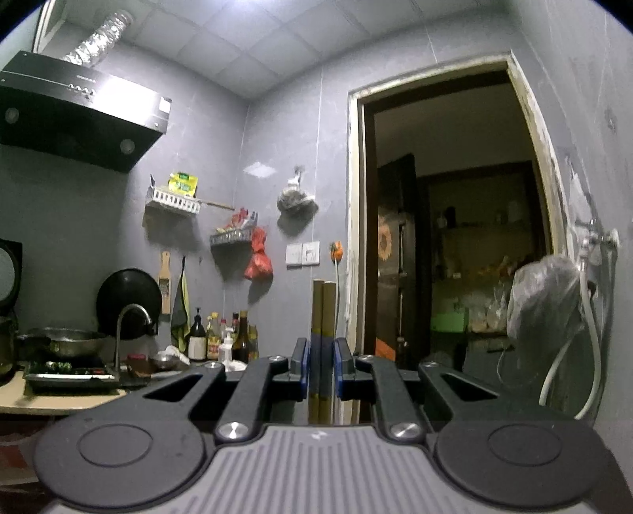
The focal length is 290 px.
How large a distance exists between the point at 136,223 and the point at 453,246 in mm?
2002

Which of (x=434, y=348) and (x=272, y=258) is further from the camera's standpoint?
(x=434, y=348)

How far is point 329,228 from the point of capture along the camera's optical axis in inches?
44.57

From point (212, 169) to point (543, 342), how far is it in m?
1.595

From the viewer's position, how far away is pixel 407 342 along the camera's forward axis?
5.482ft

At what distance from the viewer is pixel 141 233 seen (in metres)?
1.121

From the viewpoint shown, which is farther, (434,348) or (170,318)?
(434,348)

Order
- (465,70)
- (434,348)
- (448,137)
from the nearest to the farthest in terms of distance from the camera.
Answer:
1. (465,70)
2. (448,137)
3. (434,348)

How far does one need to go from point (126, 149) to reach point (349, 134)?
35.79 inches

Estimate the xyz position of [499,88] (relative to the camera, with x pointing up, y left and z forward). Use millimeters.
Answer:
(821, -774, 912)

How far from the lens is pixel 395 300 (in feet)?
5.702

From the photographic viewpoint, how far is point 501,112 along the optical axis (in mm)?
1303

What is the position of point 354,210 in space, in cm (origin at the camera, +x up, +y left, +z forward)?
(24.7, -12.3, 108.5)

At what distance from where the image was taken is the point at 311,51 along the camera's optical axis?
1.209 m

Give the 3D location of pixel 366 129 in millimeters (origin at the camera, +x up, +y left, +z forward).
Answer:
(643, -193, 1162)

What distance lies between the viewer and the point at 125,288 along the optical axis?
0.993 m

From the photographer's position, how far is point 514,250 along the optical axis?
1.726m

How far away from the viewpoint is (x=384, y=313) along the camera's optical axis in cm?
176.6

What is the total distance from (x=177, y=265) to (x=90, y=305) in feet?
1.526

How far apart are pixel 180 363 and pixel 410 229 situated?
144.6 cm

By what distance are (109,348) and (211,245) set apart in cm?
71.8

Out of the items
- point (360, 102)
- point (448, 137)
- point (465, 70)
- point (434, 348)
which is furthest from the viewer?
point (434, 348)
